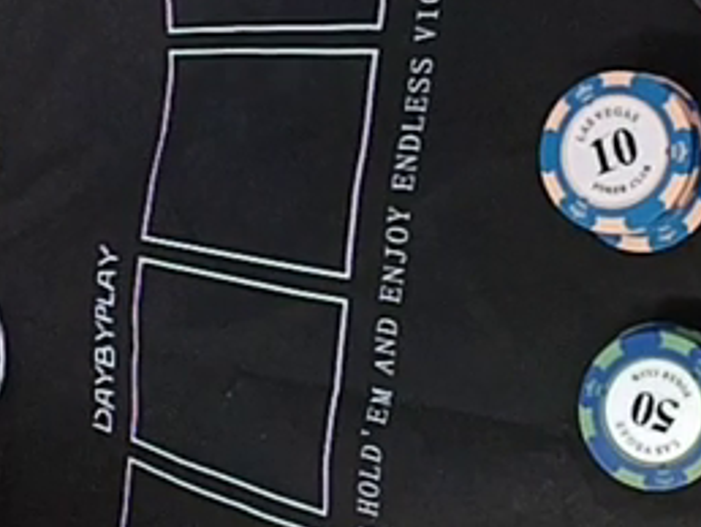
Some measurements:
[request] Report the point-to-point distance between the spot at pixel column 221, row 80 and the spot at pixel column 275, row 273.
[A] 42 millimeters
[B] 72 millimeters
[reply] [B] 72 millimeters
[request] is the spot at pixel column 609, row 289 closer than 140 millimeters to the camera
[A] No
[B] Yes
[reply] [A] No
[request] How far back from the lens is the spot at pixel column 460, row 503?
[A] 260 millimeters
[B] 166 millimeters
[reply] [A] 260 millimeters
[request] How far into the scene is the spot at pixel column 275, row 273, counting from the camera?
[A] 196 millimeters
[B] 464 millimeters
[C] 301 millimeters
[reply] [C] 301 millimeters
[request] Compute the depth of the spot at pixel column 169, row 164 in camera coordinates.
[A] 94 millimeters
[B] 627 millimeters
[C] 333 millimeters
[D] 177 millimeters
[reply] [C] 333 millimeters
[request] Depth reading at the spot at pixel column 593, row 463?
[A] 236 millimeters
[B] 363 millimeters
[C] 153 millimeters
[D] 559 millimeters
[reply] [A] 236 millimeters
